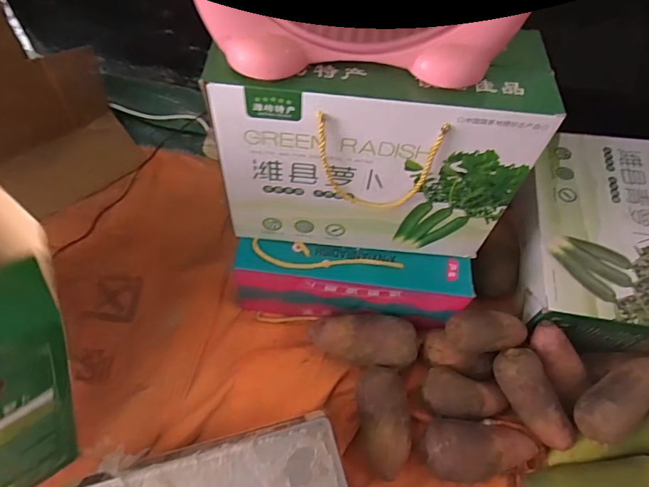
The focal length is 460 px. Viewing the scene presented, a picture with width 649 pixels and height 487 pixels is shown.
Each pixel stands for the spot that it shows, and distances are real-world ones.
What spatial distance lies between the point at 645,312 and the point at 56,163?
996 mm

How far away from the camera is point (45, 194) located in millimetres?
811

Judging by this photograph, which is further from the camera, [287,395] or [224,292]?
[224,292]

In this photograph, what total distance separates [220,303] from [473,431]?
1.394 feet

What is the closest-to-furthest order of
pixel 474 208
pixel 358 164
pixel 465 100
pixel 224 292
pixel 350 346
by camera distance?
pixel 465 100, pixel 358 164, pixel 474 208, pixel 350 346, pixel 224 292

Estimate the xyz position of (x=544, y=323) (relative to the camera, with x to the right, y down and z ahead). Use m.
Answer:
(0.314, 0.114, 0.658)

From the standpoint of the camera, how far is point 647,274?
0.67m

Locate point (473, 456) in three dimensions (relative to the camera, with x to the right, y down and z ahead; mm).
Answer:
(194, 277, 599)

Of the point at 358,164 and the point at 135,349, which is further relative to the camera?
the point at 135,349

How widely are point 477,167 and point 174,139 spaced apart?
2.095ft

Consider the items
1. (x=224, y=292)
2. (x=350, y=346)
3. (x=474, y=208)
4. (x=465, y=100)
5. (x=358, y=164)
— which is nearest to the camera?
(x=465, y=100)

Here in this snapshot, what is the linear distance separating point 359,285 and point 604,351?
1.279 feet

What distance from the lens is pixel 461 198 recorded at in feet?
1.85

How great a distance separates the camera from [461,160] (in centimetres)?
50.9

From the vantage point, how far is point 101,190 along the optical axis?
85.5 cm

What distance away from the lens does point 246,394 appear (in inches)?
26.62

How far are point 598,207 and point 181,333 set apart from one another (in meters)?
0.69

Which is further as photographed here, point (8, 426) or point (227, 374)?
point (227, 374)

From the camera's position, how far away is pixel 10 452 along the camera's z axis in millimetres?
483

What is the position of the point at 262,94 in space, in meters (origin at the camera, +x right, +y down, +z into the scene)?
(-0.061, -0.147, 0.452)

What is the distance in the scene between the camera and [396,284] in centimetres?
65.6

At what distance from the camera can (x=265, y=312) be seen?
2.475 ft

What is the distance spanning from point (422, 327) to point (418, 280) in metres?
0.09
